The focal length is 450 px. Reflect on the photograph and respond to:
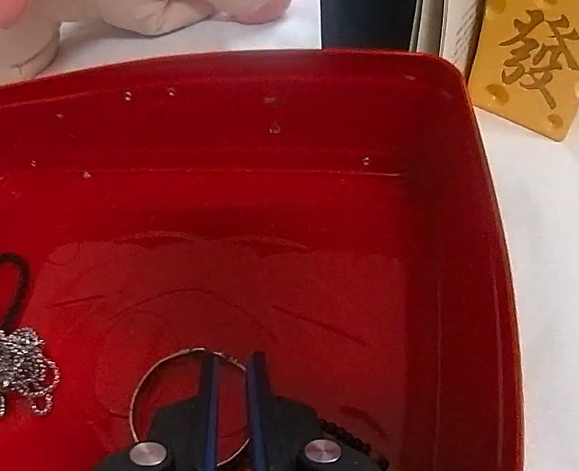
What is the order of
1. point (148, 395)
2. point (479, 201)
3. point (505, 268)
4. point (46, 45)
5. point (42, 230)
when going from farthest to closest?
point (46, 45)
point (42, 230)
point (148, 395)
point (479, 201)
point (505, 268)

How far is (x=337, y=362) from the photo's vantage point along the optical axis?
159 mm

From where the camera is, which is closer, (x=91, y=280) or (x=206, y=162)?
(x=91, y=280)

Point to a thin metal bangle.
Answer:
(156, 389)

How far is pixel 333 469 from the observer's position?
0.073 metres

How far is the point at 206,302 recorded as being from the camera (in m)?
0.177

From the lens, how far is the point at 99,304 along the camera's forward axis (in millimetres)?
179

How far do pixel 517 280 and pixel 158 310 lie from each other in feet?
0.493

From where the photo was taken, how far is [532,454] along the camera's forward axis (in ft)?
0.433

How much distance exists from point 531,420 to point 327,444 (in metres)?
0.105

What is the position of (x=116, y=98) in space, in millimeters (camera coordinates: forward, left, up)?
(180, 74, 61)

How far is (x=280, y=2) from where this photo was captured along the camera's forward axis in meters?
0.284

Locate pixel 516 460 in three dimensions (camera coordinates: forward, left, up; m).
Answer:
(0.076, -0.049, -0.045)

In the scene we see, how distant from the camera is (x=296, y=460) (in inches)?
3.04

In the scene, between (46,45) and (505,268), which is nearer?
(505,268)

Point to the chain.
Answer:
(20, 371)

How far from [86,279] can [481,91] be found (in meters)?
0.226

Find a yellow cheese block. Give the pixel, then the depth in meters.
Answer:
(540, 59), 0.191 meters

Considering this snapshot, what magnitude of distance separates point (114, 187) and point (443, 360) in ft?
0.564

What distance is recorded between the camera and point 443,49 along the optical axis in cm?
17.8
